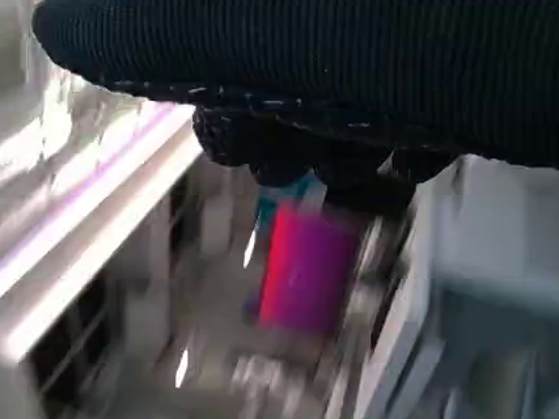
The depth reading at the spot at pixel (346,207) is 6.8 feet.
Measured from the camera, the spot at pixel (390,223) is 6.8 feet away.
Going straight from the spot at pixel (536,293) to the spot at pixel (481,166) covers 2.2 feet.
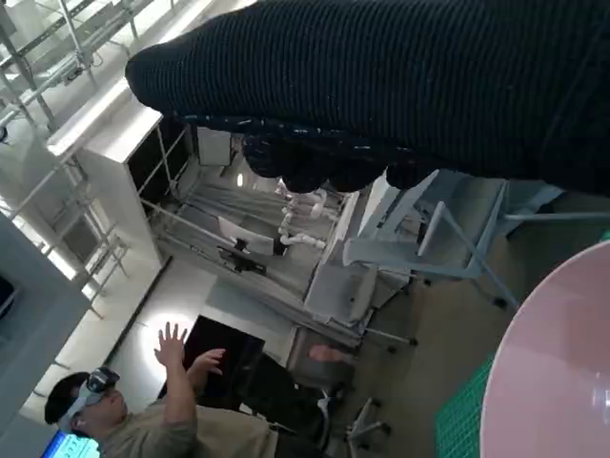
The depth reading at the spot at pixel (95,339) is 13.1 feet.
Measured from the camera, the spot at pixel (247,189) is 14.9 feet away.
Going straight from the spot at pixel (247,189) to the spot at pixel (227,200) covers 0.9 feet.
